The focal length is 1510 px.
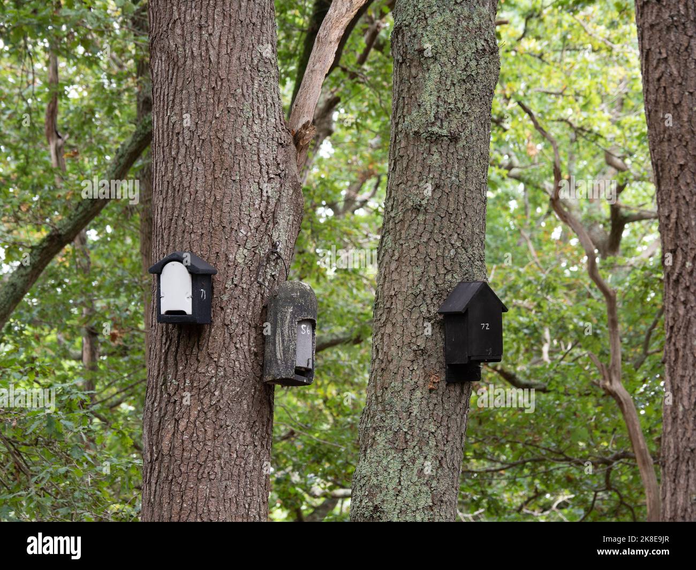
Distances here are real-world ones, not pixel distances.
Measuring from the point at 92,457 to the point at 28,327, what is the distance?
8.46 metres

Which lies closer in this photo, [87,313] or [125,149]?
[125,149]

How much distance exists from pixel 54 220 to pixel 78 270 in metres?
0.67

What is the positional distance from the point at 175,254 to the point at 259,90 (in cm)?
85

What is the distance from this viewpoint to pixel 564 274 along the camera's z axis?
2311 centimetres

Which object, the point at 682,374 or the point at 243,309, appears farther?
the point at 682,374

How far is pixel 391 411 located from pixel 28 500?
11.7ft

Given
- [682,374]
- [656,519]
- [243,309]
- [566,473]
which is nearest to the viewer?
[243,309]

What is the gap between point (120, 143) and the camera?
740 inches

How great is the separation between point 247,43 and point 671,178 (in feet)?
9.21

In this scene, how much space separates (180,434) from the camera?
5.20 m

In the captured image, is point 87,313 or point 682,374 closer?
point 682,374

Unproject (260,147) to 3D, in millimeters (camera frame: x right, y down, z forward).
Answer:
(-335, -525, 5773)

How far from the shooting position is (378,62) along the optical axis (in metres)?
17.3

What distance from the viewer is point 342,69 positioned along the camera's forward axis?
16.1 metres

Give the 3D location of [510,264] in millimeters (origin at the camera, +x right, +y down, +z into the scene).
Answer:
(2361, -303, 21922)

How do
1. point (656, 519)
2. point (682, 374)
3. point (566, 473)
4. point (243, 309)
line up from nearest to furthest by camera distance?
point (243, 309) < point (682, 374) < point (656, 519) < point (566, 473)

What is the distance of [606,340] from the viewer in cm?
1744

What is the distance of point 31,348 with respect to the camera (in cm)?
1645

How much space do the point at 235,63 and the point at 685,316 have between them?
285 centimetres

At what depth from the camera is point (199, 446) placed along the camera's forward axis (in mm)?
5180

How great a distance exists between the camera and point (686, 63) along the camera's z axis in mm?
7812
